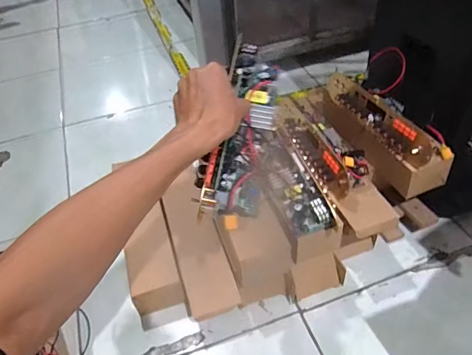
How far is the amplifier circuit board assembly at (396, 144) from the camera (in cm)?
82.5
